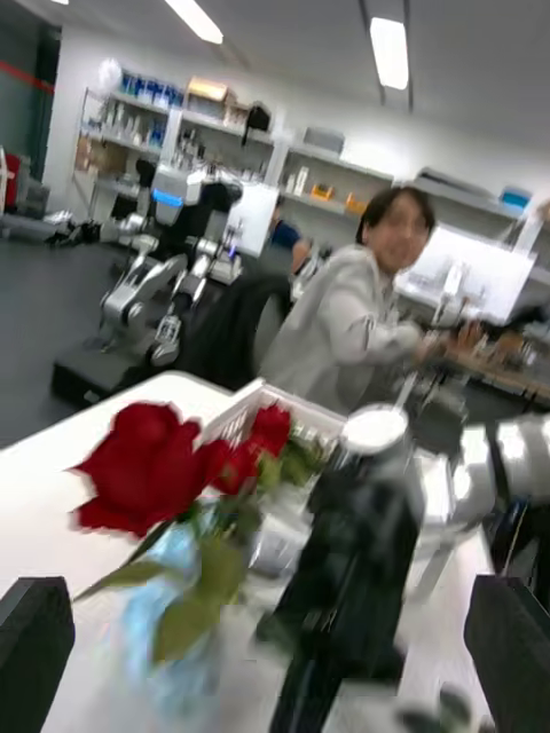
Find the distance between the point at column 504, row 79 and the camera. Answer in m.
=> 4.09 m
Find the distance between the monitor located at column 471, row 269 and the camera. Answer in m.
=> 2.48 m
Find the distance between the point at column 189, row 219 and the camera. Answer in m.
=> 2.11 m
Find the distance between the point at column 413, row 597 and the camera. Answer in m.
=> 0.55 m
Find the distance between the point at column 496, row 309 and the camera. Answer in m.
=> 2.50 m
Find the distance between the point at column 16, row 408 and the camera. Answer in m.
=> 2.15 m
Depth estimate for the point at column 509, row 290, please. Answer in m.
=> 2.46 m
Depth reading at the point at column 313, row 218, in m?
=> 5.62 m
